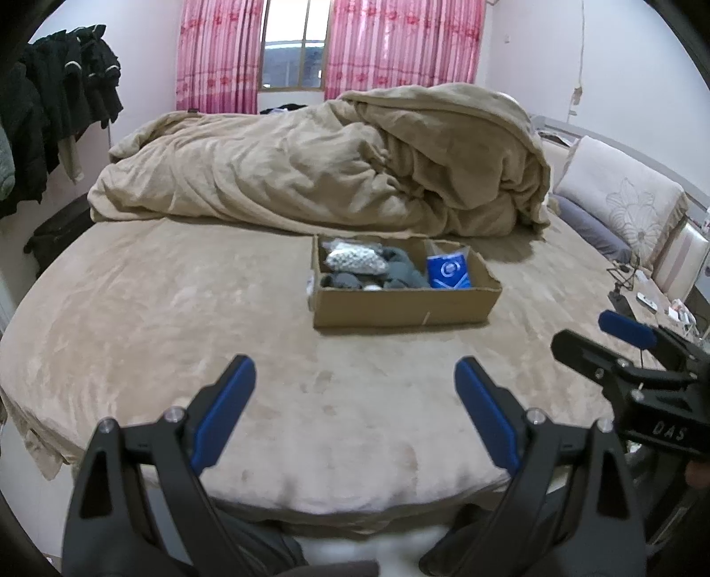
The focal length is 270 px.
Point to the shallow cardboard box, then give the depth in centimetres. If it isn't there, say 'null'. (402,305), 32.1 centimetres
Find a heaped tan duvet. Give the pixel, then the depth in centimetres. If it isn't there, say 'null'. (333,172), 45.9 centimetres
